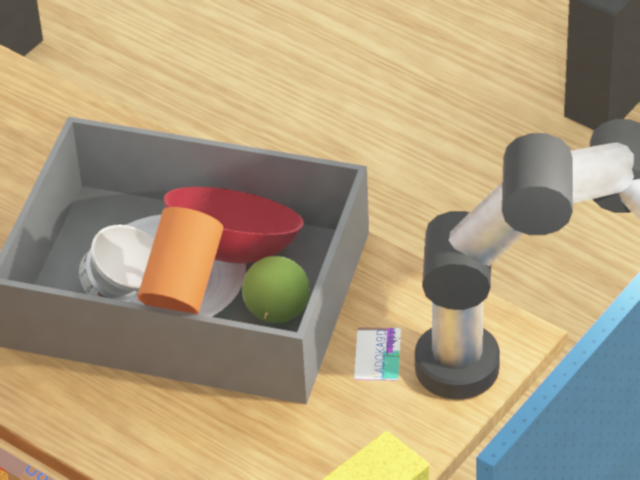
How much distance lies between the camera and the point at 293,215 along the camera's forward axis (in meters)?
3.181

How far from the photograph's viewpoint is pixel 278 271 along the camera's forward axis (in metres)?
3.074

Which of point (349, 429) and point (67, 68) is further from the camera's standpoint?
point (67, 68)

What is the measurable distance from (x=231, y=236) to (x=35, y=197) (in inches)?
10.38

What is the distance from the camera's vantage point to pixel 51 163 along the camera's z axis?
3172 millimetres

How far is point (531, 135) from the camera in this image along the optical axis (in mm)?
2826

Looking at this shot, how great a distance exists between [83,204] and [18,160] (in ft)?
0.425

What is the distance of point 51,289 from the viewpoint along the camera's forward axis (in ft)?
9.910

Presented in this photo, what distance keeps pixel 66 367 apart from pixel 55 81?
0.528 meters

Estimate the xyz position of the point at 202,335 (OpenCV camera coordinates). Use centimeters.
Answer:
(-14.1, 11.5, 299.5)

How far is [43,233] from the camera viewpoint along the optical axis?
10.460 feet

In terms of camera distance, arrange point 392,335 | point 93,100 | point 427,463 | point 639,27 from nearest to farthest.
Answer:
point 427,463 → point 392,335 → point 93,100 → point 639,27

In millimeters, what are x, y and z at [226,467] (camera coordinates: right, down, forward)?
(-111, 271, 2973)

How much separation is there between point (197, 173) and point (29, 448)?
44.2 centimetres

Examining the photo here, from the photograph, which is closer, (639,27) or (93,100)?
(93,100)

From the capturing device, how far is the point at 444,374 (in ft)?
9.892

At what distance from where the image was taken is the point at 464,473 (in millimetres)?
3847
